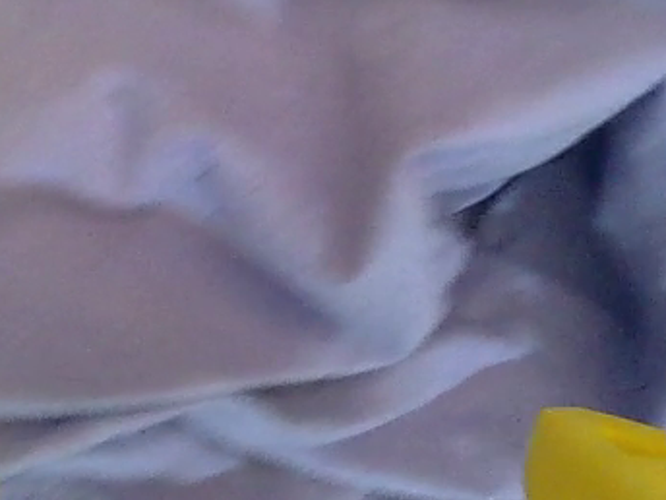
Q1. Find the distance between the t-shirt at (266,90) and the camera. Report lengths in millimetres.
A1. 144 millimetres.

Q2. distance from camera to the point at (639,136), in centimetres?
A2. 17.7 centimetres.

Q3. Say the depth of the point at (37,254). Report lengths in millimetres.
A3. 137 millimetres.

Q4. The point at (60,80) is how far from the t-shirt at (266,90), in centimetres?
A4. 4.0 centimetres.

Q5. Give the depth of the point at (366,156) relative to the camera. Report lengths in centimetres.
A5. 13.6 centimetres.

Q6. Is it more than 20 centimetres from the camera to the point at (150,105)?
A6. No.

